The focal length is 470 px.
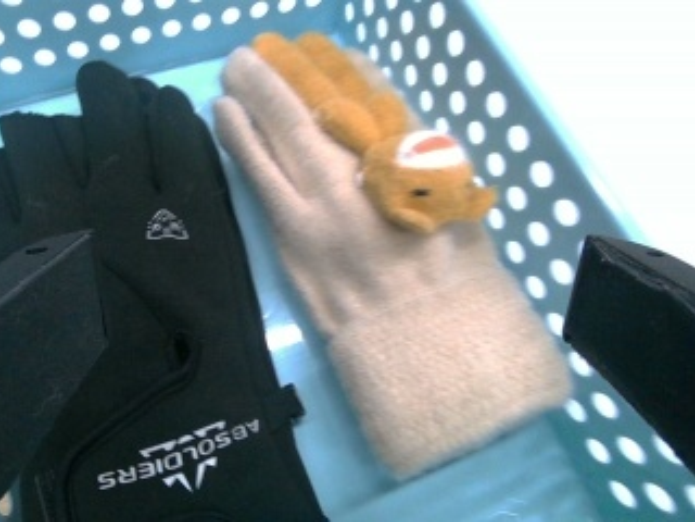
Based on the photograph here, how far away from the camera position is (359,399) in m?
0.165

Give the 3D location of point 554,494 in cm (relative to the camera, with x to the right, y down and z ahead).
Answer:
(7.9, 8.9, 18.6)

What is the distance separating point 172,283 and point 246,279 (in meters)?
0.033

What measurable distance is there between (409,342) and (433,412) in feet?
0.077

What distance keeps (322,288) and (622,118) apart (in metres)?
0.208

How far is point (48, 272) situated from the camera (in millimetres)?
71

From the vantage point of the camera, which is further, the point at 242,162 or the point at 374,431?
the point at 242,162

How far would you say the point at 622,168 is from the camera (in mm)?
260

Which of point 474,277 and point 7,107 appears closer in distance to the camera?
point 474,277

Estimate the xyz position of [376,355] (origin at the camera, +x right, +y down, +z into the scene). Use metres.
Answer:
(0.010, 0.032, 0.163)

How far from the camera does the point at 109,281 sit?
157 millimetres

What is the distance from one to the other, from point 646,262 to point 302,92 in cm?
14.6

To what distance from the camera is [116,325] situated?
150mm

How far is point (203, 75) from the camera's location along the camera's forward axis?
233mm

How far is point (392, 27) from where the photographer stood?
0.217 meters

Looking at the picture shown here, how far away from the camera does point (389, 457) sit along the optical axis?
0.159 metres

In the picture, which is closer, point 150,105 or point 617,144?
point 150,105

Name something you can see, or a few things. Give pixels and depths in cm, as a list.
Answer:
- blue basket (455, 66): 18.7 cm
